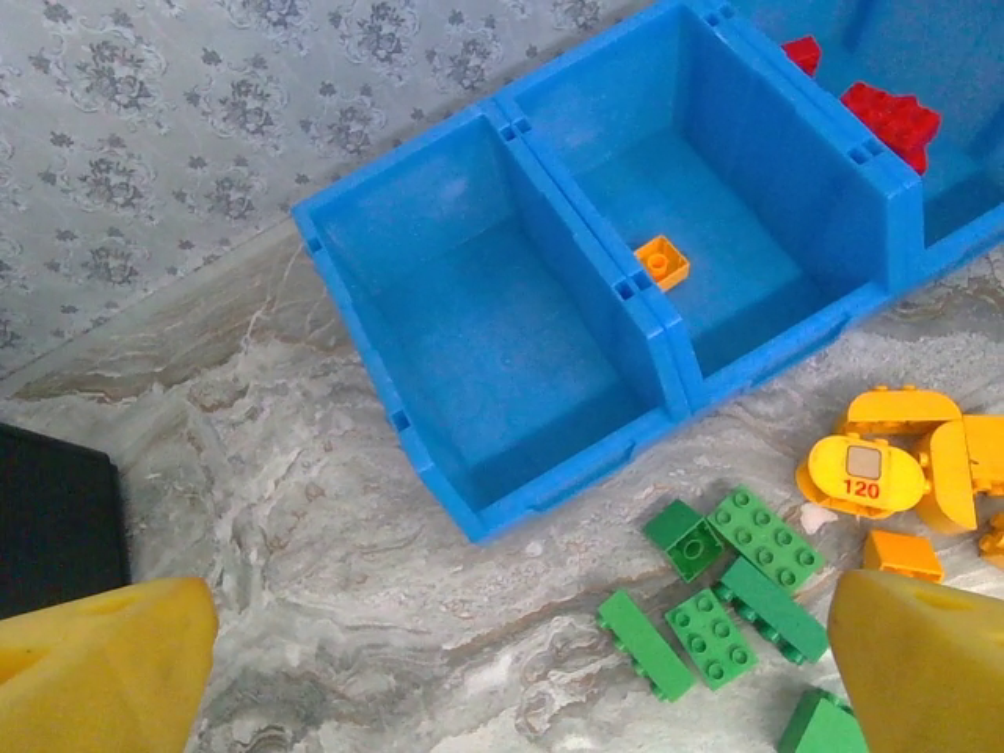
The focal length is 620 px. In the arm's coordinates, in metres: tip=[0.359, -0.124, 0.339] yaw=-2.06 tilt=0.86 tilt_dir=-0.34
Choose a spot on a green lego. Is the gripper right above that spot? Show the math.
Green lego: pixel (712, 639)
Going straight down, the gripper lands at: (608, 633)
Gap right in the image ≈ 0.060 m
Gap up in the image ≈ -0.004 m
Image right, in the arm's axes = (cos(yaw), sin(yaw)) = (cos(-2.06), sin(-2.06)) = (-0.470, -0.883)
Image up, in the arm's axes = (-sin(yaw), cos(yaw)) = (0.883, -0.470)
Move = gap right × image right + gap up × image up = 0.060 × (-0.470, -0.883) + (-0.004) × (0.883, -0.470) = (-0.032, -0.051) m
Goal = tip + move = (0.359, -0.124) + (-0.032, -0.051) = (0.327, -0.175) m
Distance to move = √((-0.032)² + (-0.051)²) = 0.060 m
Lined up (within 0.02 m)? 0.060 ≥ 0.02, so no
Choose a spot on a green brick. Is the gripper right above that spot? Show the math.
Green brick: pixel (761, 537)
Going straight down, the gripper lands at: (608, 633)
Gap right in the image ≈ 0.095 m
Gap up in the image ≈ 0.053 m
Image right, in the arm's axes = (cos(yaw), sin(yaw)) = (cos(-2.06), sin(-2.06)) = (-0.470, -0.883)
Image up, in the arm's axes = (-sin(yaw), cos(yaw)) = (0.883, -0.470)
Move = gap right × image right + gap up × image up = 0.095 × (-0.470, -0.883) + 0.053 × (0.883, -0.470) = (0.002, -0.109) m
Goal = tip + move = (0.359, -0.124) + (0.002, -0.109) = (0.361, -0.233) m
Distance to move = √(0.002² + (-0.109)²) = 0.109 m
Lined up (within 0.02 m)? 0.109 ≥ 0.02, so no
